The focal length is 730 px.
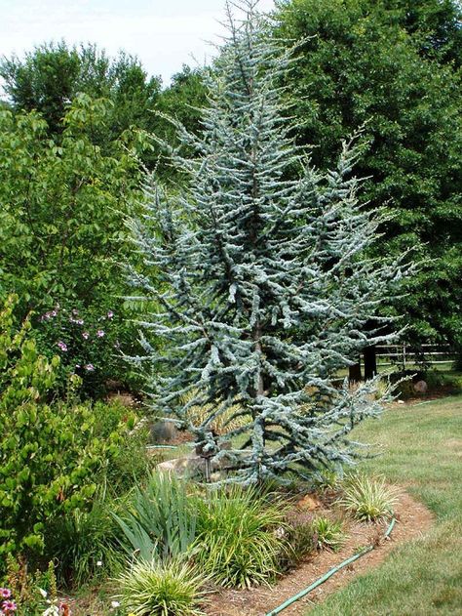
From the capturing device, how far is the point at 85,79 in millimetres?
24359

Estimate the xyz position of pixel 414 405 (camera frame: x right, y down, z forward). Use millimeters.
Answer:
(3782, 2006, 15055)

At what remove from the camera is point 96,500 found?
588 cm

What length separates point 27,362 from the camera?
185 inches

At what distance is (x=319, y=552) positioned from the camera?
5.71 m

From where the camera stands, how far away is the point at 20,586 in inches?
183

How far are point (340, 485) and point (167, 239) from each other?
9.10ft

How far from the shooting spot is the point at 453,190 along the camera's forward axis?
53.7 feet

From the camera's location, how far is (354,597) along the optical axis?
4.85 m

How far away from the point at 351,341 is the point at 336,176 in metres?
1.52

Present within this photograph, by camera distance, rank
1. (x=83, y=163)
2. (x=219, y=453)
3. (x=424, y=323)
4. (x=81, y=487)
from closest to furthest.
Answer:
(x=81, y=487) → (x=219, y=453) → (x=83, y=163) → (x=424, y=323)

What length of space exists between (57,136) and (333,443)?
1660 cm

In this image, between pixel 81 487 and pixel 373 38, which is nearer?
pixel 81 487

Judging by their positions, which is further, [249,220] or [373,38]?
[373,38]

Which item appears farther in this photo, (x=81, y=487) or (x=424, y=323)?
(x=424, y=323)

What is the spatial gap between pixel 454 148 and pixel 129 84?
13.9 metres

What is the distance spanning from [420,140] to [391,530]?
38.1 feet

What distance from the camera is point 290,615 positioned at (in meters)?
4.81

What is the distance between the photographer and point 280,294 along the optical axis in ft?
21.4

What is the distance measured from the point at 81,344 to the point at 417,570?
6.95 meters

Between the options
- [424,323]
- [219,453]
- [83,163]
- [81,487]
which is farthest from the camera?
[424,323]

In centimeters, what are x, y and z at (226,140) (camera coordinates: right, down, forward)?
(-4, -153, 670)

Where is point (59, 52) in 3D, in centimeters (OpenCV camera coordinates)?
(-551, -822, 2355)
